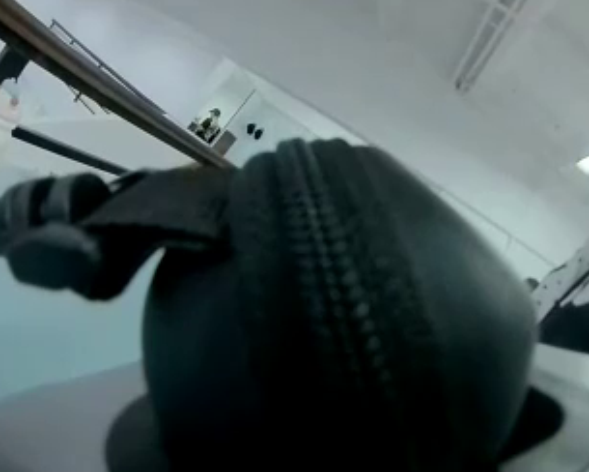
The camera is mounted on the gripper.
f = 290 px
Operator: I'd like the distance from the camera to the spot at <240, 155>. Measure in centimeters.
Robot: 567.3 centimeters
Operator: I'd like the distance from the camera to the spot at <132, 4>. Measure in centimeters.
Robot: 458.0 centimeters
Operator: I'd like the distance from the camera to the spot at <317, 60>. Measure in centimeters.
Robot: 348.7 centimeters
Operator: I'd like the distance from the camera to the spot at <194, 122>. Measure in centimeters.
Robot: 456.9 centimeters
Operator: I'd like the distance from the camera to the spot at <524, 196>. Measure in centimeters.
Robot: 278.6 centimeters
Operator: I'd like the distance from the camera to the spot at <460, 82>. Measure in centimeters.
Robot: 280.7 centimeters
